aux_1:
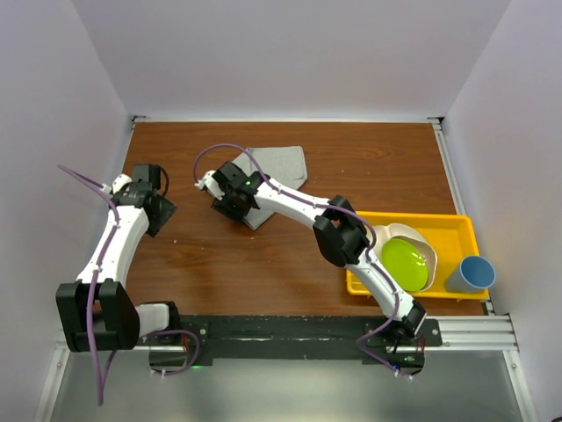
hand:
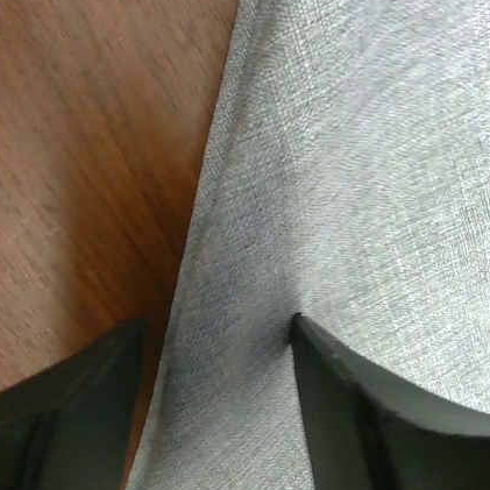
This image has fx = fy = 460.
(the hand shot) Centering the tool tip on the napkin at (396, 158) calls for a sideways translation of 2.2 inches to the right.
